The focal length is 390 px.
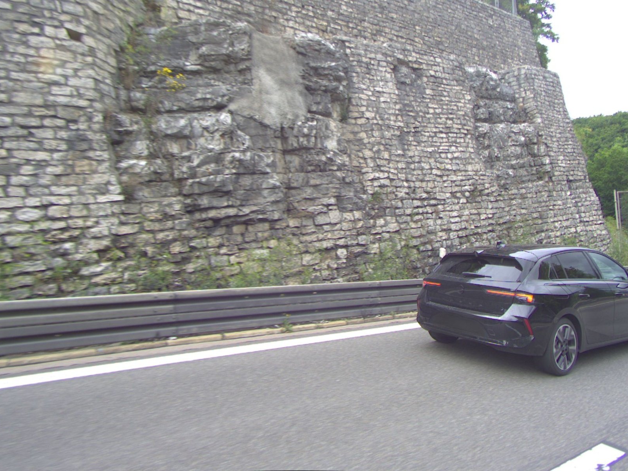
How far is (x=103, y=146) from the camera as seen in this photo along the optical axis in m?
6.42

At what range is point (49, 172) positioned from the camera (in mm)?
5922

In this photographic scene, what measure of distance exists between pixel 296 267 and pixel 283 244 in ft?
1.74

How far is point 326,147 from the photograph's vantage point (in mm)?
8950

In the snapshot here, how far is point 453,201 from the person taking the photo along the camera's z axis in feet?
37.3

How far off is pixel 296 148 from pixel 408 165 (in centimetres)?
359

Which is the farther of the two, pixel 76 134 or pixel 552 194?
pixel 552 194

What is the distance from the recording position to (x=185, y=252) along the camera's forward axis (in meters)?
6.82

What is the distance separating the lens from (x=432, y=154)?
11409 millimetres

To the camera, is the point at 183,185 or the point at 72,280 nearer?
the point at 72,280

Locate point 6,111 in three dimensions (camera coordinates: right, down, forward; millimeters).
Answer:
(-4656, -1808, 5704)

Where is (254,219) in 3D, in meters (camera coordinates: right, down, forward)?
(-1.18, -0.30, 7.63)

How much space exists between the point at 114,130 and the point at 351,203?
5.15m

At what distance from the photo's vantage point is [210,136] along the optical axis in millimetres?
7295

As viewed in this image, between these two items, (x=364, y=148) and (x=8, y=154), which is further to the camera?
(x=364, y=148)

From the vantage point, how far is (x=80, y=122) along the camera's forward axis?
6.29 meters

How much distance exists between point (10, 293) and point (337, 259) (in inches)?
229

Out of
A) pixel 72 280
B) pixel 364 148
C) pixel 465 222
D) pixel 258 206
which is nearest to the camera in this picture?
pixel 72 280

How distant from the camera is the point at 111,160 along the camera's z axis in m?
6.50

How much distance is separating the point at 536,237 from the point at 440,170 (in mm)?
4651

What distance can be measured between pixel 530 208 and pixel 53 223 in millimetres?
13993

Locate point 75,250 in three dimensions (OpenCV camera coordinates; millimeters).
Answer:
(-3687, 223, 5855)

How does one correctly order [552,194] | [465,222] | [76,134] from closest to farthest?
[76,134]
[465,222]
[552,194]
